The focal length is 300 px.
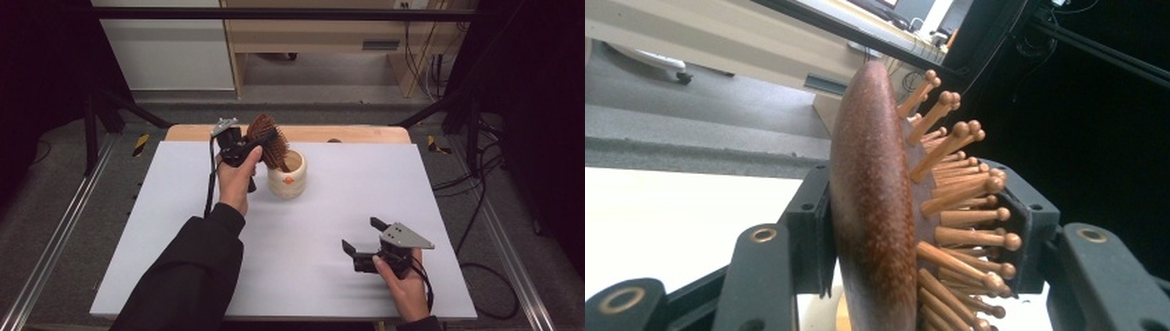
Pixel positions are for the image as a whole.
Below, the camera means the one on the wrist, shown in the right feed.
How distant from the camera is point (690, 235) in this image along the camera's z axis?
0.830ft

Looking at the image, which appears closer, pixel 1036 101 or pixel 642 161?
pixel 642 161

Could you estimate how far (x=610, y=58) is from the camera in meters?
1.431

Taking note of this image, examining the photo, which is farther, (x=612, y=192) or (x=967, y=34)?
(x=967, y=34)

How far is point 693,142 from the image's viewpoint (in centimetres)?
125.1

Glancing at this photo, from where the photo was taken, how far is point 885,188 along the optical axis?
0.072m

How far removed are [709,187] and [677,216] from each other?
0.060 meters

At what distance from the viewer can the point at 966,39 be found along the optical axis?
48.43 inches

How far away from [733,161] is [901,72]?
35.63 inches

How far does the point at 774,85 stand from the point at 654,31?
1004mm

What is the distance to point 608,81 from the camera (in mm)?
1303

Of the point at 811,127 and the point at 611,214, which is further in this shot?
the point at 811,127

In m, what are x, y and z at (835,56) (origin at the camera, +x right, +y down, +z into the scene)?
(-0.184, -0.482, 1.320)

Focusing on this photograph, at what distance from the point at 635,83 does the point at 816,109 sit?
0.950 meters

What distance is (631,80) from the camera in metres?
1.375

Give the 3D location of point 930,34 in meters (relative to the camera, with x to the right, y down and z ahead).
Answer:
(0.287, -0.702, 1.594)

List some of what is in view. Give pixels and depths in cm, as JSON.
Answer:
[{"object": "hairbrush", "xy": [874, 207], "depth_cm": 7.1}]

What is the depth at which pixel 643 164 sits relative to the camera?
105.8 cm
